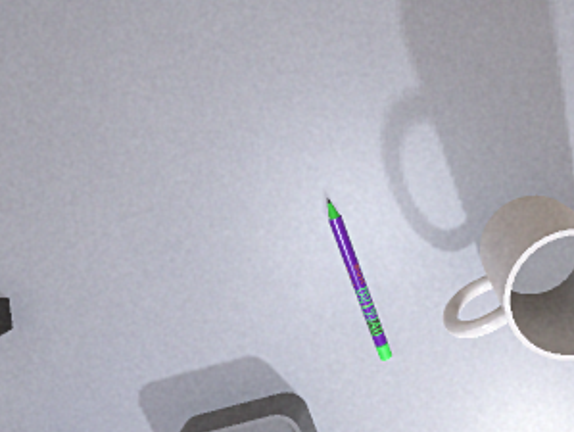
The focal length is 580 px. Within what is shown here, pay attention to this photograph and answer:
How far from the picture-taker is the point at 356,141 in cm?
38.9

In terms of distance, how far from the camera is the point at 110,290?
44.5 cm

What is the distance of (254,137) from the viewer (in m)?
0.403

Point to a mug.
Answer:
(553, 285)

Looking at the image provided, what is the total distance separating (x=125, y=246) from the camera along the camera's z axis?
1.429 feet

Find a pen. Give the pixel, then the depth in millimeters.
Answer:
(358, 283), 397 millimeters

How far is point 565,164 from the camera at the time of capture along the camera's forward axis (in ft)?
1.190

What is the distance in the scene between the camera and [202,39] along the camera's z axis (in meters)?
0.398

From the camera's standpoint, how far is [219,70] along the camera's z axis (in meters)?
0.399
